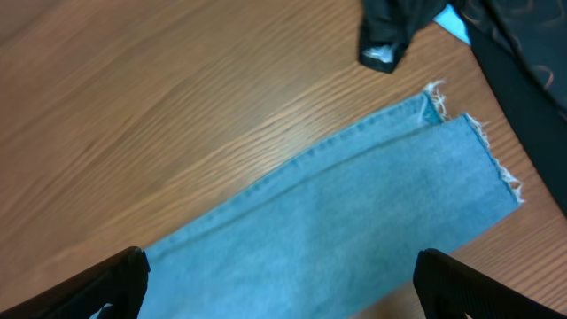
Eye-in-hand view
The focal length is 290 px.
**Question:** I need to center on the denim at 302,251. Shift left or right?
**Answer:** I'm going with right.

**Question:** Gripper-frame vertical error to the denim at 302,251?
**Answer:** Go 18.8 cm down.

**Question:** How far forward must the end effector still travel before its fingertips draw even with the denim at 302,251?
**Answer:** It's 21.2 cm.

